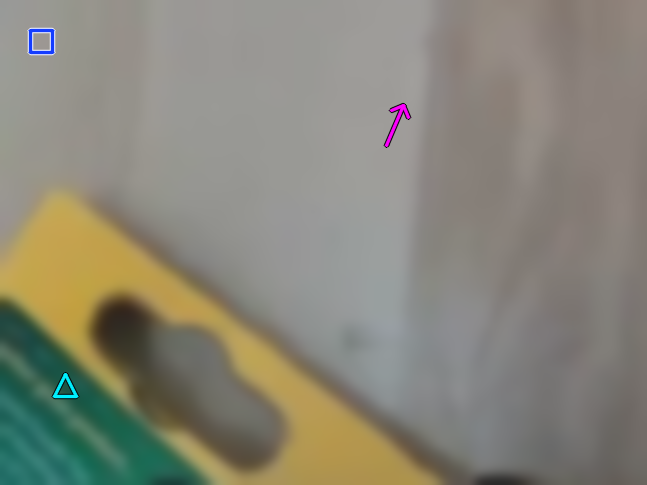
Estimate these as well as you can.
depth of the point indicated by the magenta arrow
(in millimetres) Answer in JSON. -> {"result_mm": 118}
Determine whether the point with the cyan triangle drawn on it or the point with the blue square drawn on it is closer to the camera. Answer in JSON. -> {"result": "point with the cyan triangle drawn on it"}
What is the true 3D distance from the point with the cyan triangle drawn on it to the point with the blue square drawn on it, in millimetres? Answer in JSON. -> {"result_mm": 54}
